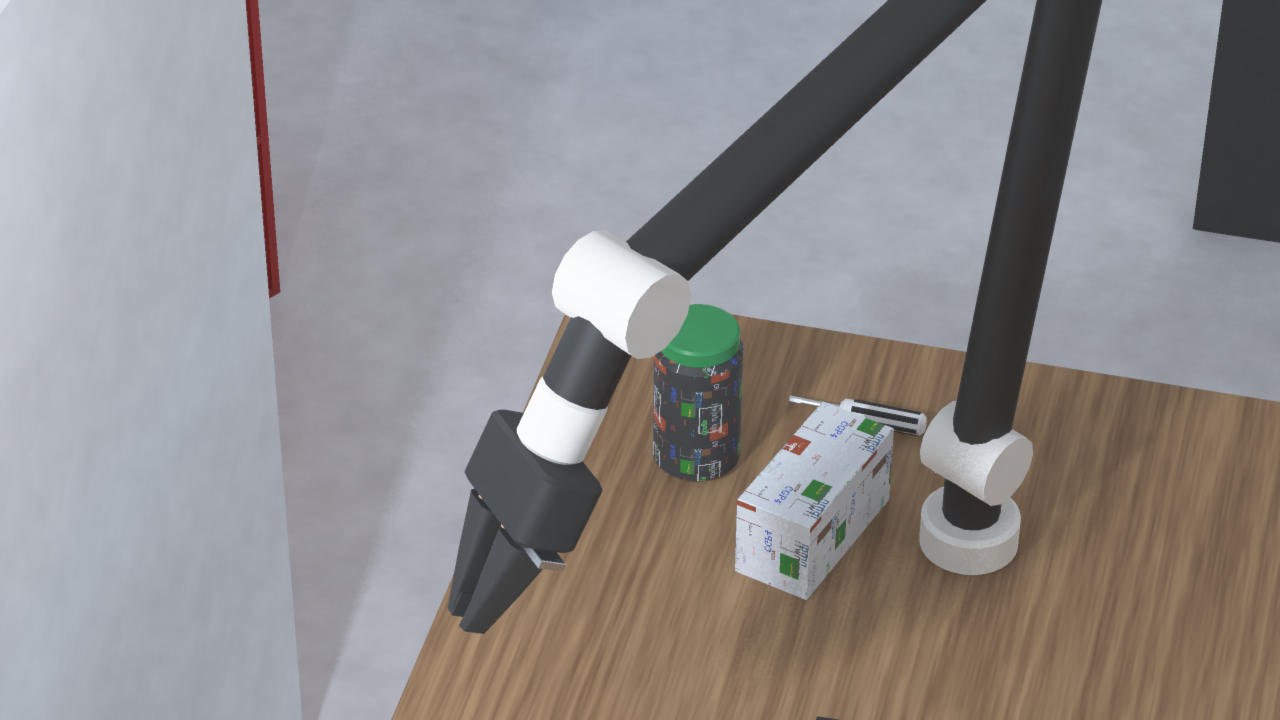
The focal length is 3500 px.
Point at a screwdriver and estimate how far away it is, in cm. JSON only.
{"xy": [878, 414], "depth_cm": 278.6}
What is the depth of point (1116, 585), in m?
2.658
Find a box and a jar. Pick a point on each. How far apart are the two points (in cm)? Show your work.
Box: pixel (813, 500), depth ~ 261.9 cm
Jar: pixel (699, 397), depth ~ 268.5 cm
Offset in the image plane ~ 11.4 cm
Depth offset = 268.5 - 261.9 = 6.6 cm
Straight-line distance = sqrt(offset in the image plane**2 + depth offset**2) = sqrt(11.4**2 + 6.6**2) = 13.2 cm
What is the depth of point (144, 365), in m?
2.745
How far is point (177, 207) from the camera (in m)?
2.763
